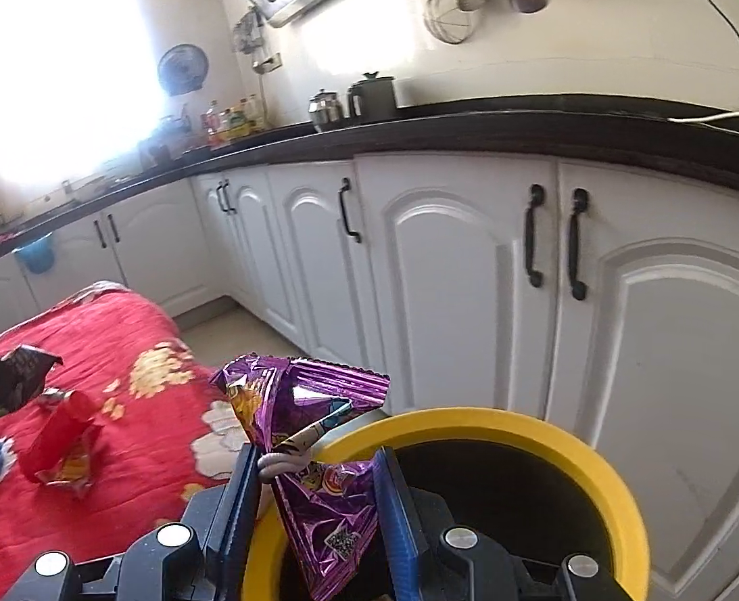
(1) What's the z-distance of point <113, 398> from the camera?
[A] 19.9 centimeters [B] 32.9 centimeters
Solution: B
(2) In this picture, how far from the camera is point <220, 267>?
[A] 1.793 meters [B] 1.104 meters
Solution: A
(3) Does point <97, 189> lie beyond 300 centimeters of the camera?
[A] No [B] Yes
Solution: A
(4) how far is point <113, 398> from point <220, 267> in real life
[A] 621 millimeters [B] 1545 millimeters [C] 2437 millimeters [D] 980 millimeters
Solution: B
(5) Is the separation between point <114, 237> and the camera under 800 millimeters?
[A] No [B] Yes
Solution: A
